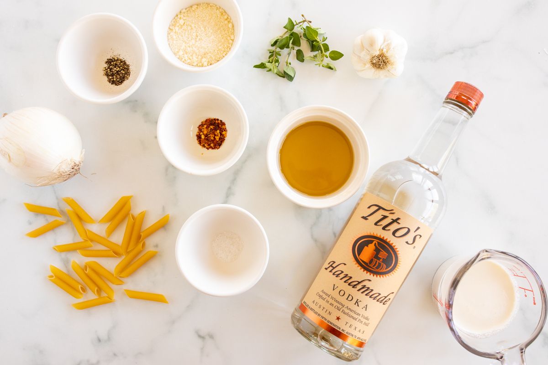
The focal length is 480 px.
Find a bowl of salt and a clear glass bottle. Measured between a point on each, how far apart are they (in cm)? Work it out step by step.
Bowl of salt: pixel (222, 250), depth ≈ 49.5 cm
Clear glass bottle: pixel (400, 195), depth ≈ 42.9 cm
Difference across the image ≈ 17.6 cm
Depth difference = 49.5 − 42.9 = 6.6 cm
Distance = √(difference across the image² + depth difference²) = √(17.6² + 6.6²) = 18.8 cm
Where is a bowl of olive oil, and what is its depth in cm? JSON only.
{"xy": [317, 156], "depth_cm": 48.1}
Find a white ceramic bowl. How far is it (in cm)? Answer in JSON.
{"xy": [337, 122], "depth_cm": 46.8}
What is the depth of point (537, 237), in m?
0.506
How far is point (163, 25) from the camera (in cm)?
47.2
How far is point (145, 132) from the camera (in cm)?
50.2
